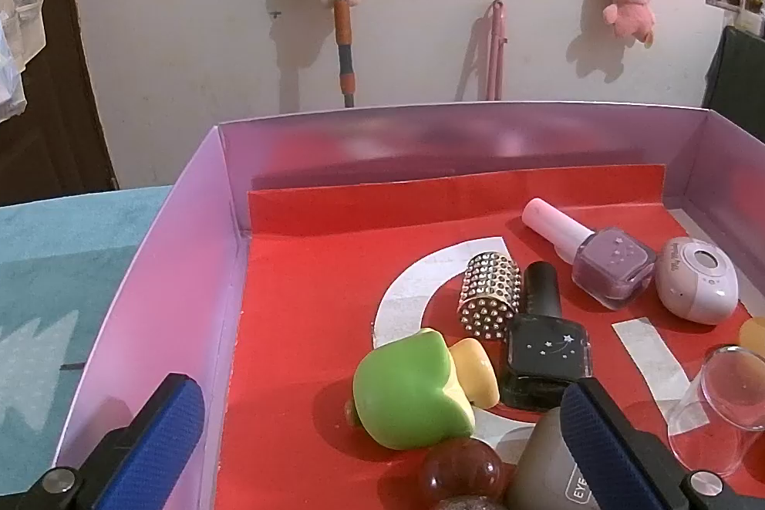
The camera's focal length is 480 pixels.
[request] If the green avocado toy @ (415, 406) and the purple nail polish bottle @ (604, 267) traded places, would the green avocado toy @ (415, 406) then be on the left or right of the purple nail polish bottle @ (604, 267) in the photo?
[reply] Right
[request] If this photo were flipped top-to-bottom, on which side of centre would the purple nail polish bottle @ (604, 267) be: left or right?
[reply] Right
